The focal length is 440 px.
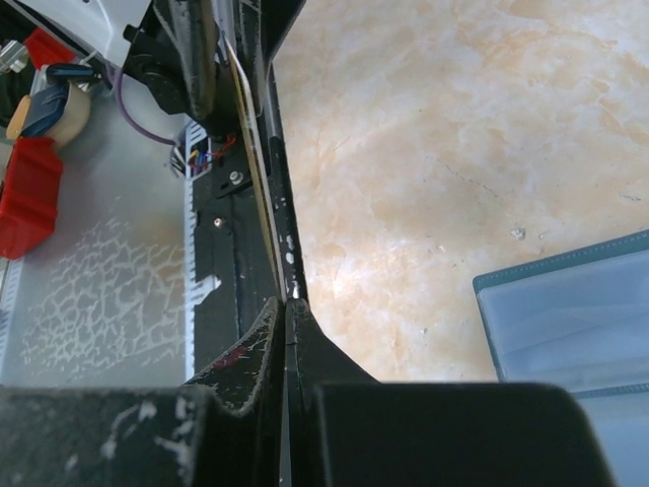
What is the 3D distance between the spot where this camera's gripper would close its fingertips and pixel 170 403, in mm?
116

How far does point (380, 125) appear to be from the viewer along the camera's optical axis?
1.295 feet

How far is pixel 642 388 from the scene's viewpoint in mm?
230

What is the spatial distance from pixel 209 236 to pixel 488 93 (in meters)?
0.286

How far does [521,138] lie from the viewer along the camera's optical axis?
1.056ft

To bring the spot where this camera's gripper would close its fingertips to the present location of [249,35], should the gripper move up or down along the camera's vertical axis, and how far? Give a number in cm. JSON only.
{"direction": "up", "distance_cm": 8.5}

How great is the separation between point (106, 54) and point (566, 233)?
38.3 centimetres

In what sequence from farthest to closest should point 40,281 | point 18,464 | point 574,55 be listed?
point 40,281, point 574,55, point 18,464

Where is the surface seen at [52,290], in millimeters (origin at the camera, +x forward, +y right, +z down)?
(566, -366, 63)

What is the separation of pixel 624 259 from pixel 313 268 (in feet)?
0.706

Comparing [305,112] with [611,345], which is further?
[305,112]

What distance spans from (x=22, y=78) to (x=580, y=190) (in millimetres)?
1386

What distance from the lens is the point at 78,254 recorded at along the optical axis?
22.28 inches

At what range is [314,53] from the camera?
479mm

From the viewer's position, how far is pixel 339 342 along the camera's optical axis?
13.22 inches

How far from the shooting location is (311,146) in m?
0.429

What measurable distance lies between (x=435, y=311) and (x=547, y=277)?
2.97 inches

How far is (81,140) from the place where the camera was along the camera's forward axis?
69.0cm

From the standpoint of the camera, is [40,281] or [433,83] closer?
[433,83]

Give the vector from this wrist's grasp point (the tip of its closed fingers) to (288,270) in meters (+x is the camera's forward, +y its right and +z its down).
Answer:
(0.236, -0.020, 0.002)

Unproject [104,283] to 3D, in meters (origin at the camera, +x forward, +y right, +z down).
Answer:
(0.510, -0.264, 0.048)

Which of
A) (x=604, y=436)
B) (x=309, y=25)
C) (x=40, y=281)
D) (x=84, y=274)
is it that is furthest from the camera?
(x=40, y=281)

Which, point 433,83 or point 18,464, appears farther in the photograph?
point 433,83

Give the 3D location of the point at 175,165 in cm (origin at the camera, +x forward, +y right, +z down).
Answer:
(52.6, -18.2, -9.5)

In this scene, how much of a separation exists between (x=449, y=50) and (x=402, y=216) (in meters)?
0.159

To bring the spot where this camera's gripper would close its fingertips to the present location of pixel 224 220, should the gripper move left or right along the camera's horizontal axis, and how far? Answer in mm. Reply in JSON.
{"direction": "left", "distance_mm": 89}

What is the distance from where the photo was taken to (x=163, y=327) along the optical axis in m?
0.431
